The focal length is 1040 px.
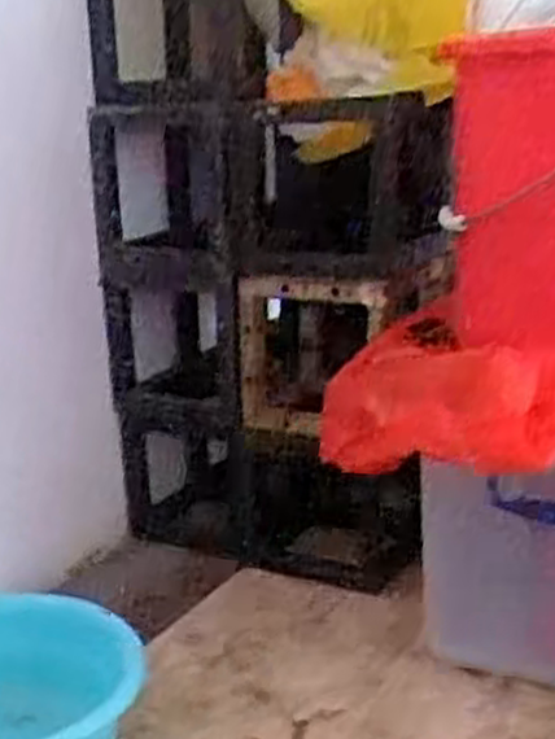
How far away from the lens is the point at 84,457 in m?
1.41

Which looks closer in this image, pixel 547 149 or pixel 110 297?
pixel 547 149

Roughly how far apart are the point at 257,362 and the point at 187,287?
137mm

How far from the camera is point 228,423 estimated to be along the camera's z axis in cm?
148.1

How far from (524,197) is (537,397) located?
0.567ft

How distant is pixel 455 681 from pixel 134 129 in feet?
2.48

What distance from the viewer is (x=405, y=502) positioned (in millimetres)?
1443

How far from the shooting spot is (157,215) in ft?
4.73

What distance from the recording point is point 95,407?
140.5cm

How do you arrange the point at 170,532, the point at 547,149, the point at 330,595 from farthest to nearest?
the point at 170,532
the point at 330,595
the point at 547,149

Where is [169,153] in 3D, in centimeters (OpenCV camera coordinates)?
(-13.7, -26.2, 134.4)

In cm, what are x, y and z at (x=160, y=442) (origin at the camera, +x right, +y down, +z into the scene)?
(-16.4, 10.2, 145.7)

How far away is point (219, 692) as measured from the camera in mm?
1116

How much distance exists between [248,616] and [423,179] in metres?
0.59

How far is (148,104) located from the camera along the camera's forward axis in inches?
51.50

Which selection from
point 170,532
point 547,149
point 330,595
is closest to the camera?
point 547,149

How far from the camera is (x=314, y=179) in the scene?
4.524 ft

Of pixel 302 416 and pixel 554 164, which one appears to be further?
pixel 302 416

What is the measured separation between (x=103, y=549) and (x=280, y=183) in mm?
544

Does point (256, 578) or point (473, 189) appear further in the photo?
point (256, 578)

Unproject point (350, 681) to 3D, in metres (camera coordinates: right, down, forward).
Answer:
(0.082, 0.341, 1.123)

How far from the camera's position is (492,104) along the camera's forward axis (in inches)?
38.01
